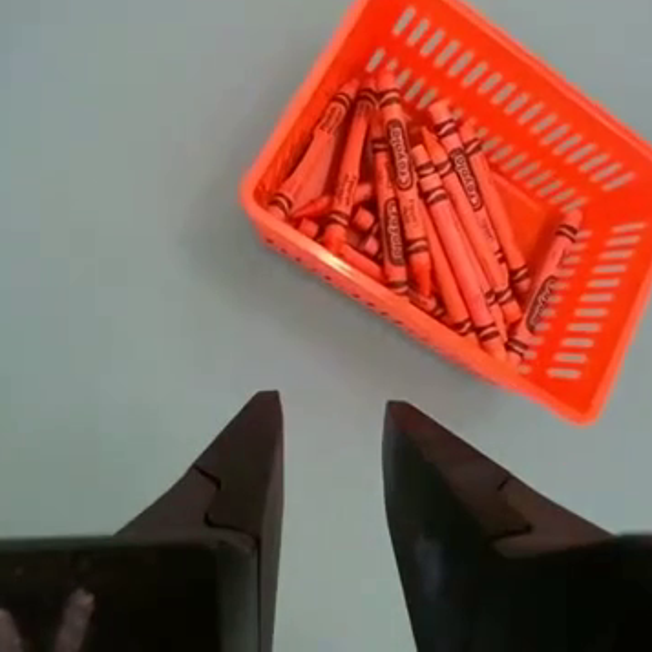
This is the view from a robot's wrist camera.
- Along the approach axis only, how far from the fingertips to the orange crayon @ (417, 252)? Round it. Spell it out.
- fourteen centimetres
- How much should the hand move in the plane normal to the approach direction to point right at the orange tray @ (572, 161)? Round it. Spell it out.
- right: eleven centimetres / up: three centimetres
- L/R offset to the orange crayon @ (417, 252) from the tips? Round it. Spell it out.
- right: five centimetres
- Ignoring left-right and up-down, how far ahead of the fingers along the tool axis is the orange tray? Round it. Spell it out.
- sixteen centimetres
